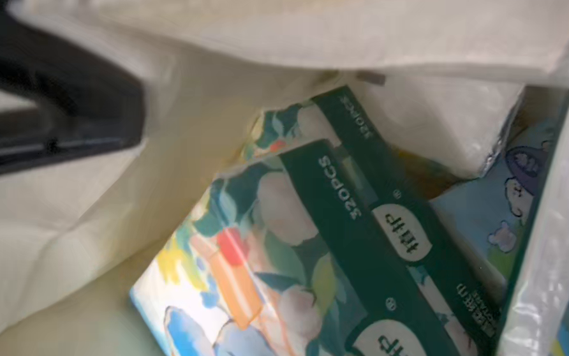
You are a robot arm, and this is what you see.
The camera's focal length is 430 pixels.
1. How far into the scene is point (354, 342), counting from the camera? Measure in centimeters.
About 12.6 centimeters.
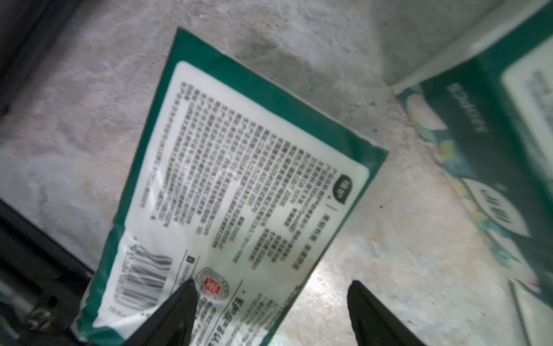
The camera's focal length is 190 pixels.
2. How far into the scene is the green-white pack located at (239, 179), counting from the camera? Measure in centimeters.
About 8.3 centimeters.
